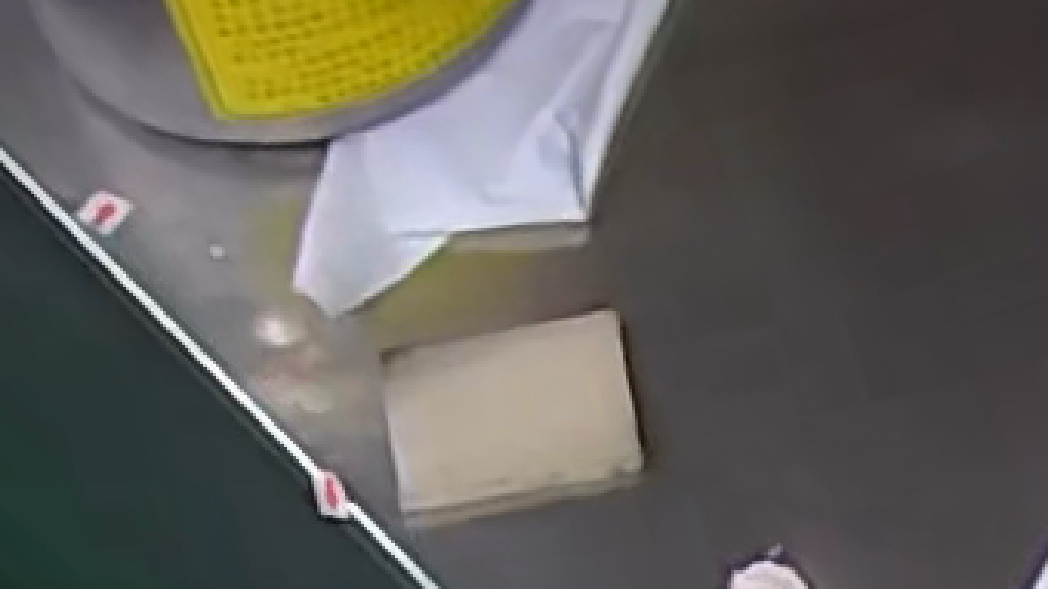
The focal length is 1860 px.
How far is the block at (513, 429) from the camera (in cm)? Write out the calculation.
Opposite edges: (388, 447), (634, 396)
Actual size ~ 5.6 cm
Size in pixels = sqrt((634 - 388)**2 + (447 - 396)**2) = 251 px
Depth = focal length * actual size / size in pixels = 1860 * 5.6 / 251 = 41.5 cm
